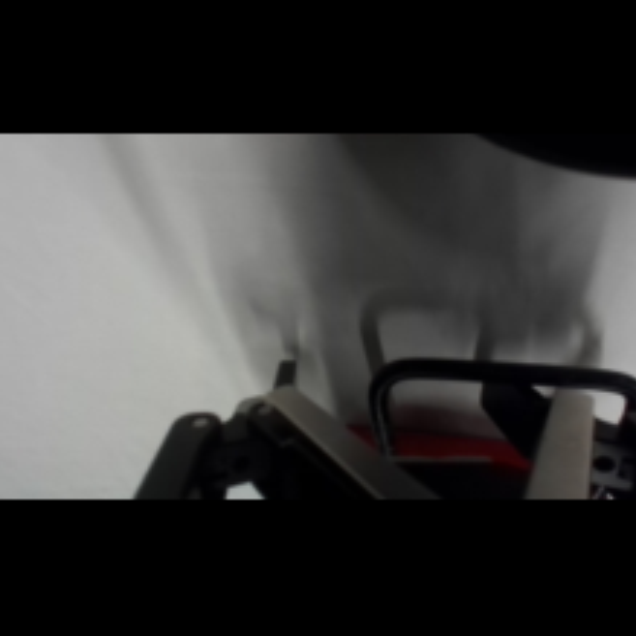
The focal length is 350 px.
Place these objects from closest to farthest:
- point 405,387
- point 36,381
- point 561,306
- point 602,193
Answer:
point 602,193 → point 561,306 → point 405,387 → point 36,381

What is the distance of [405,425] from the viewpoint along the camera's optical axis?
189 mm

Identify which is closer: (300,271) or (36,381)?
(300,271)

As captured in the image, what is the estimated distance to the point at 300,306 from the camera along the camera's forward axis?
0.529 feet

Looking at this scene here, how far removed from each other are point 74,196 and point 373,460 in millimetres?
157

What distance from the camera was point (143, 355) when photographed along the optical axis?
0.609 ft

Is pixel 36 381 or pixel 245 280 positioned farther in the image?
pixel 36 381

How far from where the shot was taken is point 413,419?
186mm

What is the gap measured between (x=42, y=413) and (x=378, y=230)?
0.749 feet

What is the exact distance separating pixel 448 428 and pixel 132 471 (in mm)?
205

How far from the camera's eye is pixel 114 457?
9.04 inches

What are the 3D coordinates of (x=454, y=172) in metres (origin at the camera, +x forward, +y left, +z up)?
(0.128, -0.050, 0.053)

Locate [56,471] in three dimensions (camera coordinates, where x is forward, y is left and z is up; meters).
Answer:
(0.244, 0.182, -0.107)

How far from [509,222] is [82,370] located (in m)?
0.222

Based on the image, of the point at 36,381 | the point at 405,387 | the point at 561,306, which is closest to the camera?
the point at 561,306

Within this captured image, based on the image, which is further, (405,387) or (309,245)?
(405,387)

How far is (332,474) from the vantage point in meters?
0.082

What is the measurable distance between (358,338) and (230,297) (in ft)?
0.205

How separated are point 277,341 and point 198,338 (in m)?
0.040

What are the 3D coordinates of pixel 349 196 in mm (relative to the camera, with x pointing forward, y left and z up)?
(136, -12, 47)

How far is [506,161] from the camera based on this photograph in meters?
0.124

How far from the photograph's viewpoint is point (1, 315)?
0.598 ft

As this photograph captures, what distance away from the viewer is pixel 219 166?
0.136m
